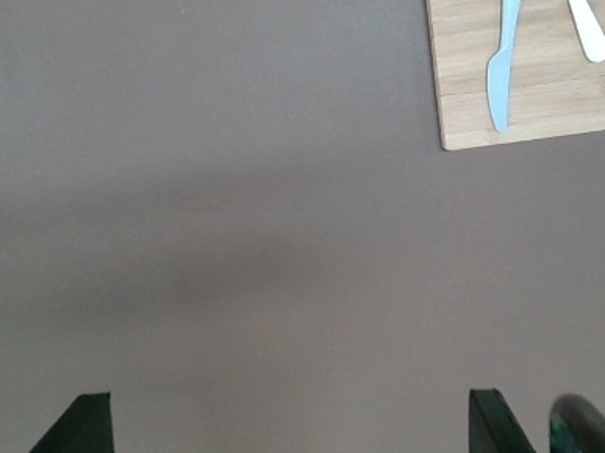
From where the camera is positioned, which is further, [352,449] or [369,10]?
[352,449]

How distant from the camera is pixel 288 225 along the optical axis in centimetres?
62.8

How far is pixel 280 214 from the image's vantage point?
0.626 metres

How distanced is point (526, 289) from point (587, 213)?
0.102 meters

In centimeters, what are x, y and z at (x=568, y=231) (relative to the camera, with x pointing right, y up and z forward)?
(27.7, -0.6, 61.9)

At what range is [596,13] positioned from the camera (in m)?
0.555

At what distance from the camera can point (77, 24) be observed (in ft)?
1.932

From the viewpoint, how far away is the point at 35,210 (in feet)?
2.081

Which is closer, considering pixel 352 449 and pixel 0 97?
pixel 0 97

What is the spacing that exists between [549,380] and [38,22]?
25.48 inches

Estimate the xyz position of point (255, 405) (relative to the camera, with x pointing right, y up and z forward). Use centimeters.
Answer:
(-5.0, -19.3, 67.6)

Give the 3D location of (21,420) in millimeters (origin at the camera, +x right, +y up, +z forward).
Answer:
(-307, -212, 690)

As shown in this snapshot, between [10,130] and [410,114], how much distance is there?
0.404 metres

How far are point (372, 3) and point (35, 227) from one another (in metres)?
0.413

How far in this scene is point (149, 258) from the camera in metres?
0.642

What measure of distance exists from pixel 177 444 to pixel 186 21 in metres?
0.454

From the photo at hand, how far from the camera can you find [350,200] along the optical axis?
24.41 inches

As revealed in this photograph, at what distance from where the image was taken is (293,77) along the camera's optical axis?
0.593 meters

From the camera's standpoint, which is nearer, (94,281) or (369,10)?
(369,10)

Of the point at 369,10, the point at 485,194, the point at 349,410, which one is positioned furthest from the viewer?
the point at 349,410

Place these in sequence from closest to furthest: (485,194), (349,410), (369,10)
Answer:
(369,10) < (485,194) < (349,410)

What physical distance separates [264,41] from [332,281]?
25.5 centimetres

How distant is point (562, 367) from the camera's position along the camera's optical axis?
65.4 cm
